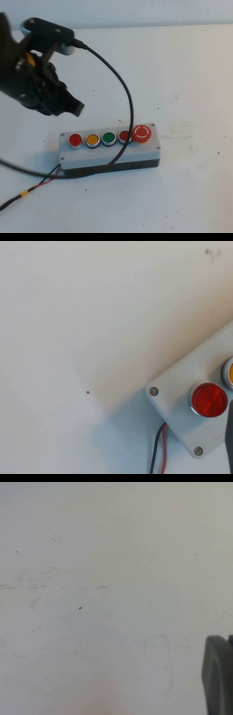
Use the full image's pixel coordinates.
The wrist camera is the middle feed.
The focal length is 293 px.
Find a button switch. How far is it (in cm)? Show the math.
Position in the image: (209, 399)
Opposite edges: (188, 399), (228, 399)
Size in the image = 228 - 188 = 40 px
Physical size ≈ 2.9 cm
Distance from the camera = focal length × physical size / size in the image = 293 × 2.9 / 40 = 21.2 cm
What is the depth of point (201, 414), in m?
0.216
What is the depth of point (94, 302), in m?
0.312
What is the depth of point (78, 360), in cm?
31.0
